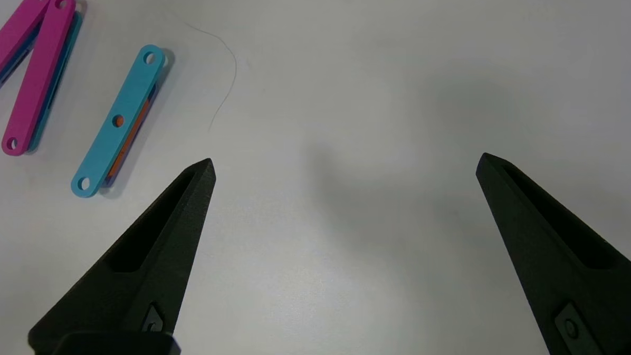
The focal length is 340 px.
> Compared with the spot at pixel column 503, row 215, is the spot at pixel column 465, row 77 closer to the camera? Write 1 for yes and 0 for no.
0
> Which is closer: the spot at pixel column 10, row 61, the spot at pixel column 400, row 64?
The spot at pixel column 400, row 64.
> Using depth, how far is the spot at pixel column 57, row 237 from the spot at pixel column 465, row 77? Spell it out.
Three hundred ten millimetres.
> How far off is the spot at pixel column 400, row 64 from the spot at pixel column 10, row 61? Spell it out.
Two hundred ninety-eight millimetres.
